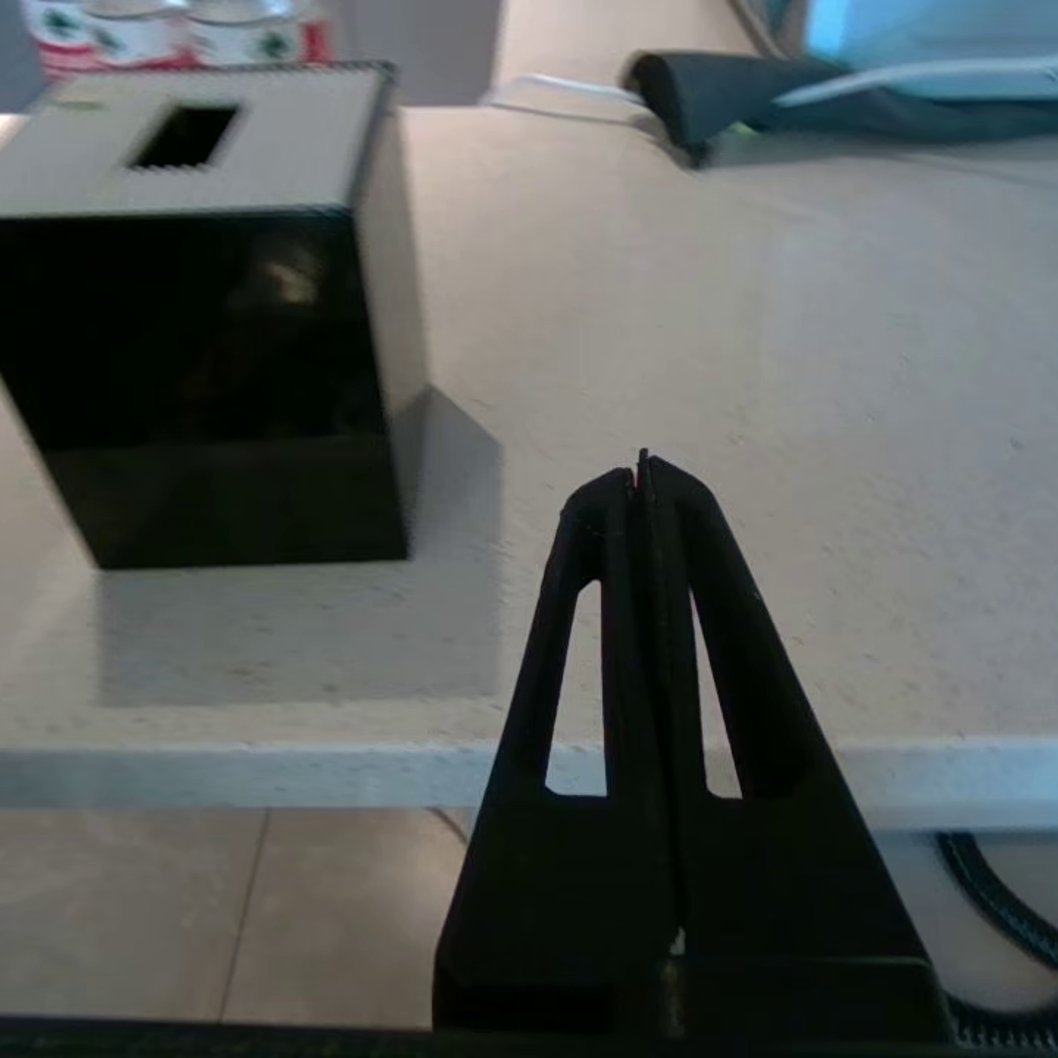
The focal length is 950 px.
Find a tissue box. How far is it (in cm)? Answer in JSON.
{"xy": [175, 232], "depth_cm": 27.8}
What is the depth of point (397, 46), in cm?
160.7
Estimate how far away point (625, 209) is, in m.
0.588
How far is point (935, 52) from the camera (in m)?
0.640
